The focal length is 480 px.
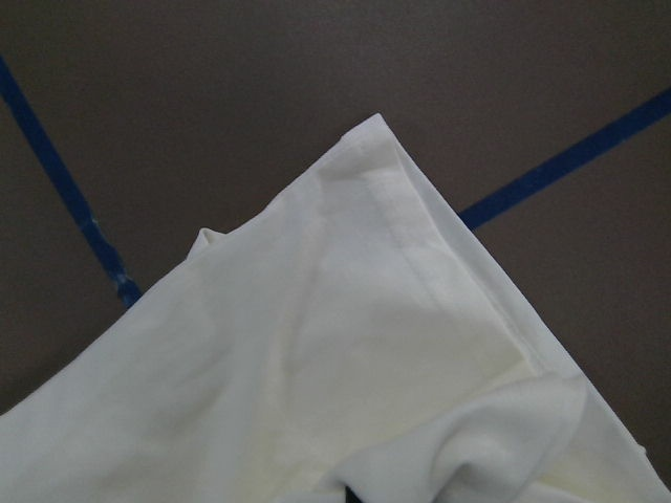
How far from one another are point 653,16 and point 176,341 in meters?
0.258

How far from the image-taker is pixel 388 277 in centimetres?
21.4

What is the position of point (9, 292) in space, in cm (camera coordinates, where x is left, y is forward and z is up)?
(16.1, 23.8, -2.1)

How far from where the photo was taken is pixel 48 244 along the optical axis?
0.774ft

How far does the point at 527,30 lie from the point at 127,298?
0.223 meters

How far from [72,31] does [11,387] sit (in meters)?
0.177

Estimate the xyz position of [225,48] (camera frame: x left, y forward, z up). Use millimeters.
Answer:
(52, 229, 95)

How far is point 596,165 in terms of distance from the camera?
21.5 cm

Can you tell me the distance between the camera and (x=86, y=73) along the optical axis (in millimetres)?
235

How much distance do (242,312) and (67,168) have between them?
11.3cm

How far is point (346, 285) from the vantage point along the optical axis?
21.6 cm

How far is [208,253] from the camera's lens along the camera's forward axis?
21.8cm

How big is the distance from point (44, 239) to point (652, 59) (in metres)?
0.293

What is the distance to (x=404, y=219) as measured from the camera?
21.6cm

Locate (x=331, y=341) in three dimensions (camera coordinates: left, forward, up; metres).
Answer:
(0.002, 0.218, -0.041)

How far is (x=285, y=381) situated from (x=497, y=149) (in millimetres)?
142

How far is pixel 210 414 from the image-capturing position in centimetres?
22.2

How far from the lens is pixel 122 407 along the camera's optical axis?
8.70 inches
